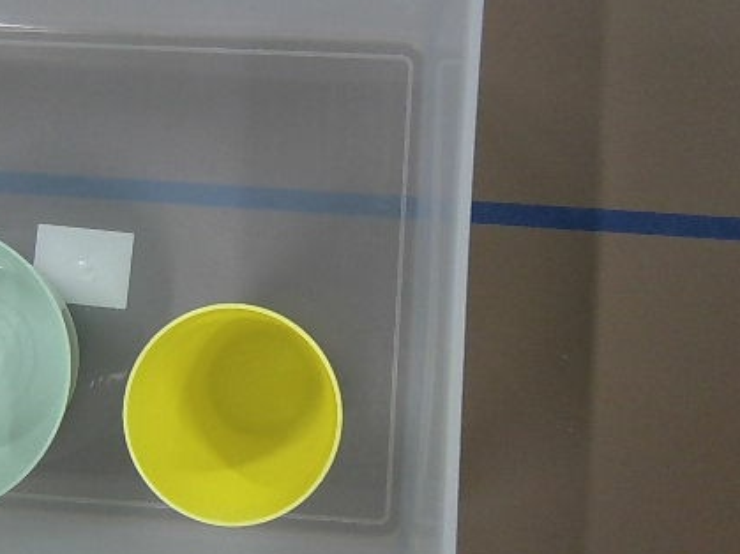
What depth would a depth sensor at the camera report for the surface at (728, 76)? Report lengths in cm.
Answer: 37.0
At which pixel can you see a yellow cup, and how far away, in cm?
Answer: (232, 417), 35.7 cm
